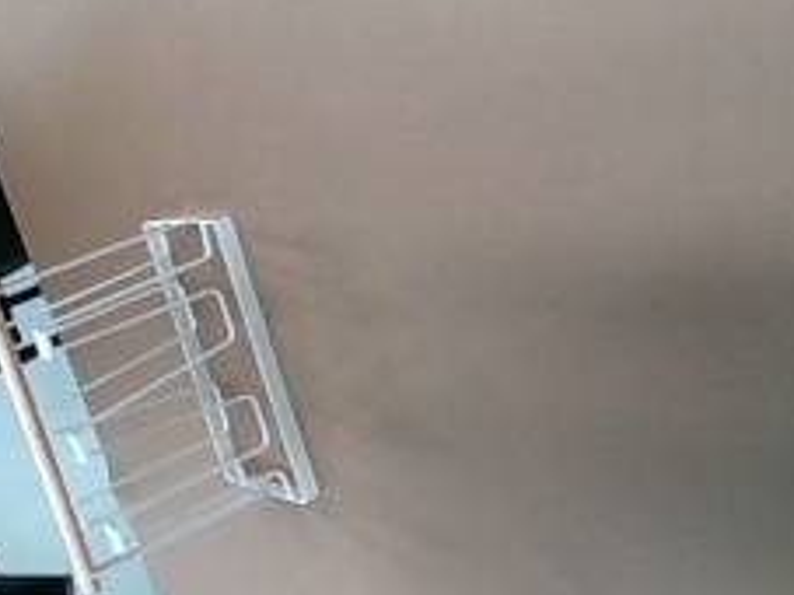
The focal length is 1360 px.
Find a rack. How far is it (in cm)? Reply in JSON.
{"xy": [183, 372], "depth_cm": 114.0}
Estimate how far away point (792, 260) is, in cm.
56.3
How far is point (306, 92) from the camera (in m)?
0.837
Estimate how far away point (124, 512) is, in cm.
148.6
